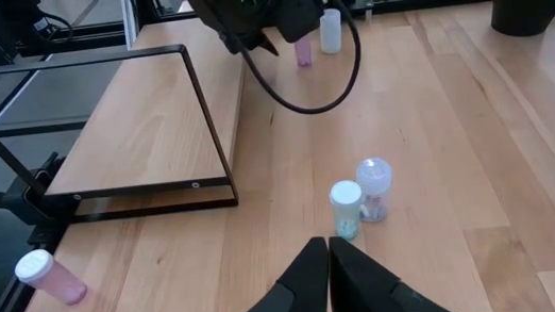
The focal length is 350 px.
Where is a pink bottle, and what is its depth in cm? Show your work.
Location: (41, 272)
Edges: (20, 259), (85, 293)
Size in pixels = √((85 - 20)² + (293 - 259)²) = 73 px
Real size ≈ 6.5 cm
Distance from the camera = focal length × real size / size in pixels = 350 × 6.5 / 73 = 31.2 cm
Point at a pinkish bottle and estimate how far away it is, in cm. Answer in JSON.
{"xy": [304, 49], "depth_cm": 54.5}
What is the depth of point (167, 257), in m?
0.349
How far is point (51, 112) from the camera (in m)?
2.305
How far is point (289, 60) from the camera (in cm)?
57.4
